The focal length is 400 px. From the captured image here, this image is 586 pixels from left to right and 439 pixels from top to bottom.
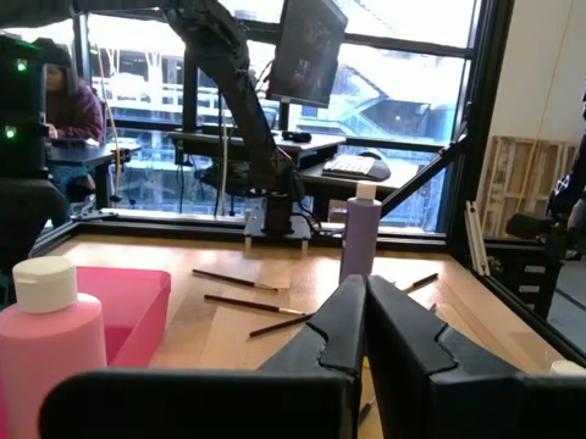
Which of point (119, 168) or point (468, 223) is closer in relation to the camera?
point (468, 223)

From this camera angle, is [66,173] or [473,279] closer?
[473,279]

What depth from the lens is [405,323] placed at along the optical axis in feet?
0.24

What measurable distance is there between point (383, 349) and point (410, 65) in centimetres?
352.1

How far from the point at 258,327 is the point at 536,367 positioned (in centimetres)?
32.5

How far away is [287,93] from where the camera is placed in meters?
1.21

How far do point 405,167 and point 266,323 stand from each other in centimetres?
111.1

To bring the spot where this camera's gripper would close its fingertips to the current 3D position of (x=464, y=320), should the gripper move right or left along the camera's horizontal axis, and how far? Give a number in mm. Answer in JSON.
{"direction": "right", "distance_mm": 216}

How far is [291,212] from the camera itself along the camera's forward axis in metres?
0.77

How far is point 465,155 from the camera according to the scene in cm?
72.9

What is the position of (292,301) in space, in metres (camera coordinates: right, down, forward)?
(0.000, 0.114, 0.546)

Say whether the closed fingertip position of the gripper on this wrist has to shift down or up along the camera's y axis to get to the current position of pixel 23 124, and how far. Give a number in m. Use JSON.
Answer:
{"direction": "up", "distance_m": 0.103}

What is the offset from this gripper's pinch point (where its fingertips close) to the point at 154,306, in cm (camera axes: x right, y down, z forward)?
(-15.3, 6.5, 28.7)

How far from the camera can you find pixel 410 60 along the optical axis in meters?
3.20

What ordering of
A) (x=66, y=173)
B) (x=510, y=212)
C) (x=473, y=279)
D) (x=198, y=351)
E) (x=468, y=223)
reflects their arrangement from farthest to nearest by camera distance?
(x=510, y=212), (x=66, y=173), (x=468, y=223), (x=473, y=279), (x=198, y=351)

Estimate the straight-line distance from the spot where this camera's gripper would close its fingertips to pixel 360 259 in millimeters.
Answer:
466

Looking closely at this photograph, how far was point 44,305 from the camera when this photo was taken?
22.4 centimetres

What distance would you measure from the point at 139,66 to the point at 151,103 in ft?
0.95

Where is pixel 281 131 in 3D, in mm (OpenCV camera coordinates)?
(-39, -316, 1425)

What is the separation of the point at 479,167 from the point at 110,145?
2238 millimetres

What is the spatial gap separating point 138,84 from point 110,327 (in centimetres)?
324.1

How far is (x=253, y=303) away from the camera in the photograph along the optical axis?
0.53 meters

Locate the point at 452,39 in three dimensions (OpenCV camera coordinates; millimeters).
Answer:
(1310, -1480, 3146)

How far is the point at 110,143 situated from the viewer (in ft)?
8.10

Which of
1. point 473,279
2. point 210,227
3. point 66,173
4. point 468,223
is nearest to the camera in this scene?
point 473,279

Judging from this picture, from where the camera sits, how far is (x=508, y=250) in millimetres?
786
